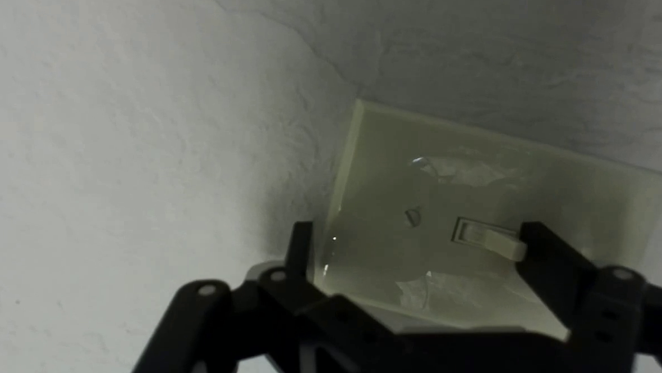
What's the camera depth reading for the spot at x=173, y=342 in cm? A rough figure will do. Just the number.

9

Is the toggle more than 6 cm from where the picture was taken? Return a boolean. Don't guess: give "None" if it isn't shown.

True

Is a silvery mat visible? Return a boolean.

False

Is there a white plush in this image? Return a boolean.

False

